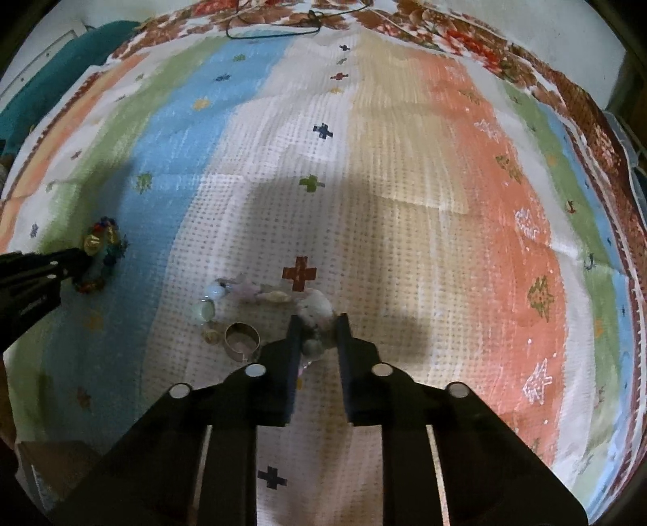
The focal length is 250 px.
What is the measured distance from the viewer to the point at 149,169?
162 mm

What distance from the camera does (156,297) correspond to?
0.418ft

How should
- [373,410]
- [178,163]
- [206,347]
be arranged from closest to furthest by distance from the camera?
[373,410]
[206,347]
[178,163]

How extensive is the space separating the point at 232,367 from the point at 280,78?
0.28 meters

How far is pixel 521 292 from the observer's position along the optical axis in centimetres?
14.1

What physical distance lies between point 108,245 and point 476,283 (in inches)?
10.28

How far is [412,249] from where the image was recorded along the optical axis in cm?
14.5

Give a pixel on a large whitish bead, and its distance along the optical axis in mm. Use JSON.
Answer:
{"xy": [317, 308], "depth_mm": 119}

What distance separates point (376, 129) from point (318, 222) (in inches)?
4.26

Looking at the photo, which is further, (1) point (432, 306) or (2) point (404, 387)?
(1) point (432, 306)

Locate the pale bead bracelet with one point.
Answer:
(246, 293)

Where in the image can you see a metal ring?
[242,340]

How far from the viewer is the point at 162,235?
0.14 m

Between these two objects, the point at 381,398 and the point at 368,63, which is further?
the point at 368,63

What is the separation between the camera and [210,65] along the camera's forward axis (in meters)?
0.24

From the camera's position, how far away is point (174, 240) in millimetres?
140

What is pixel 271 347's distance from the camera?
0.305ft

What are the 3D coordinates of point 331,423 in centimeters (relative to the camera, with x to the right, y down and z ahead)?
(0.4, 8.0, 10.7)

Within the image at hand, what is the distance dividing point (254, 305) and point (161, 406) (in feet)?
0.26

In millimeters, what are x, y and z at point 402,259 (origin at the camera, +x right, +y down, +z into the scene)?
(47, -3, 142)
